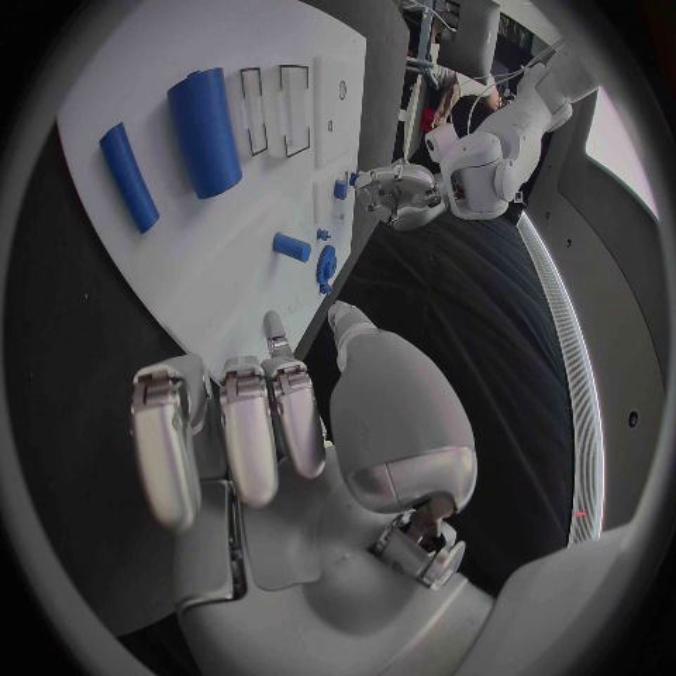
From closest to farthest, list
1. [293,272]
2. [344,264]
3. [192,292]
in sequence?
[192,292] → [293,272] → [344,264]

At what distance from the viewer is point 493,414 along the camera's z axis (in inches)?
24.69

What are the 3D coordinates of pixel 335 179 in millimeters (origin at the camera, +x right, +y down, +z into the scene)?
(5, -197, 255)

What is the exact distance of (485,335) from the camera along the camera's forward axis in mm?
800

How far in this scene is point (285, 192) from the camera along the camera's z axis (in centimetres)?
17.3

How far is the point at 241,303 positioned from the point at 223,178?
9.5cm

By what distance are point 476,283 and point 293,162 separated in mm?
1263

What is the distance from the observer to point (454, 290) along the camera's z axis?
3.046ft

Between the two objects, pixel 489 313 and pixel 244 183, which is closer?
pixel 244 183

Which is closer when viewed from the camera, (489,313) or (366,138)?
(366,138)

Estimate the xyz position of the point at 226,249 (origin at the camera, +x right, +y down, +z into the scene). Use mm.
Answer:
(-86, -57, 132)

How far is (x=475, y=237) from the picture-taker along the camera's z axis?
1310 mm

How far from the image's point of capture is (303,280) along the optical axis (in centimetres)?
28.8

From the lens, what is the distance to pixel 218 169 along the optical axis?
0.083 meters

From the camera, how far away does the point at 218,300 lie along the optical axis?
139 mm

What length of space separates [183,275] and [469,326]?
1082mm

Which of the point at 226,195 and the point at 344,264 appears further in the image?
the point at 344,264

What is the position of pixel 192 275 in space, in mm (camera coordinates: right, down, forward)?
(-101, -36, 111)

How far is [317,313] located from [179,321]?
12.40 inches

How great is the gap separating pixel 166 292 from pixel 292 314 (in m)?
0.202

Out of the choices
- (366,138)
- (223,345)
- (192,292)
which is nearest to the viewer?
(192,292)

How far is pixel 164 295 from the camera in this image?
95mm

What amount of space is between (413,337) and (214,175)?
828mm
